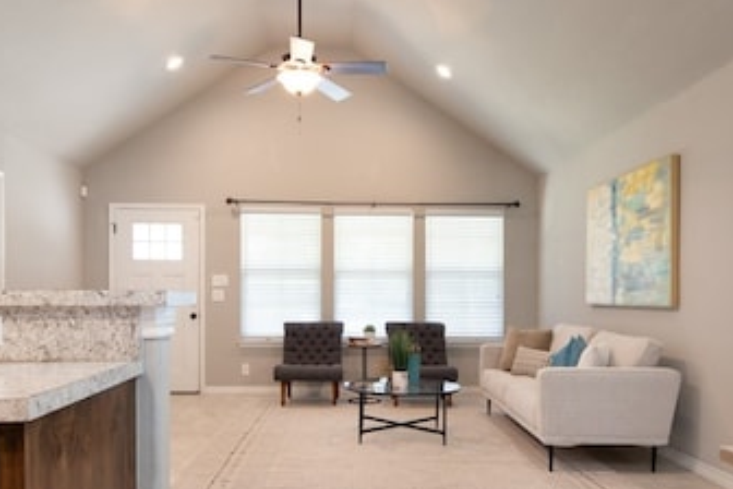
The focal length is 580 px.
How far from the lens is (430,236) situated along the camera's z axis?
6.77 metres

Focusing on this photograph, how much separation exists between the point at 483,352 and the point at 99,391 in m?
4.76

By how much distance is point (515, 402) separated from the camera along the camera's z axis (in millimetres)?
4340

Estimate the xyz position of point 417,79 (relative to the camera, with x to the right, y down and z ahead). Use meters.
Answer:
(0.56, -1.77, 6.44)

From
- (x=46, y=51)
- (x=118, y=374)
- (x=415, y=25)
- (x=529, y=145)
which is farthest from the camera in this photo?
(x=529, y=145)

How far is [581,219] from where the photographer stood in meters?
5.46

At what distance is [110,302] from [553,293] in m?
5.42

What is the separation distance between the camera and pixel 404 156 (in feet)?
22.3

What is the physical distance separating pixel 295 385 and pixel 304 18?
395cm

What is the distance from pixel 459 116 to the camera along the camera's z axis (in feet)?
22.0

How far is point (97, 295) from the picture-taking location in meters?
1.52

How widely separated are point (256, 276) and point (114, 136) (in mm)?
2135

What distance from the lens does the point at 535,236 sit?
22.2 ft

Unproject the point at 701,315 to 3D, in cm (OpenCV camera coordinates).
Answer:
(213, 46, 363)

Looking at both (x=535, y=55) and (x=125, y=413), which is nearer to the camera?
(x=125, y=413)

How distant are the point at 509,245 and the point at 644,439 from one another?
338 centimetres

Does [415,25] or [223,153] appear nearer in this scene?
[415,25]

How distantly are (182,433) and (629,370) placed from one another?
347 cm

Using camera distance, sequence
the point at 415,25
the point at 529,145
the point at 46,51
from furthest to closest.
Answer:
the point at 529,145
the point at 415,25
the point at 46,51

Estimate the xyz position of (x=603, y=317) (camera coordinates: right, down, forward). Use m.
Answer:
(2.07, 0.65, 4.99)

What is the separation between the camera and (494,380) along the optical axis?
5.03m

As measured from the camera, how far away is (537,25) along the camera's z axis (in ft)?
13.6
